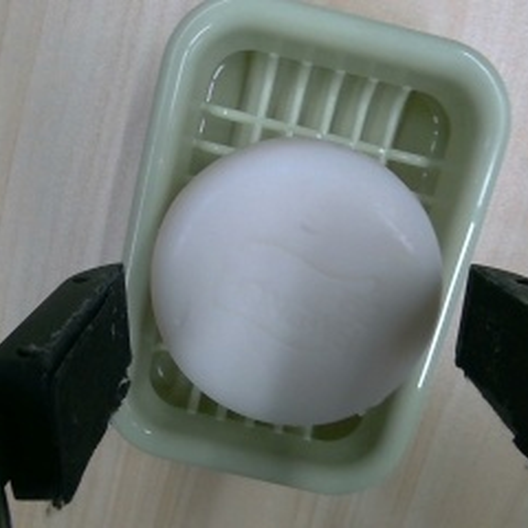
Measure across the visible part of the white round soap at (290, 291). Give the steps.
Actual size ≈ 6.3 cm
Edges: (251, 416), (337, 145)
Size in the image = √((337 − 251)² + (416 − 145)²) = 284 px
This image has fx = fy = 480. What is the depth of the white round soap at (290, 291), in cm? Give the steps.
Distance from the camera = focal length × actual size ÷ size in the image = 480 × 6.3 ÷ 284 = 10.6 cm
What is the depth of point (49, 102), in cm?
14.2
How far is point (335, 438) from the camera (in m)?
0.137
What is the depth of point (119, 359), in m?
0.090
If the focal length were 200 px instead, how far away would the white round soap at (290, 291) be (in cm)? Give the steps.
Distance from the camera = focal length × actual size ÷ size in the image = 200 × 6.3 ÷ 284 = 4.4 cm
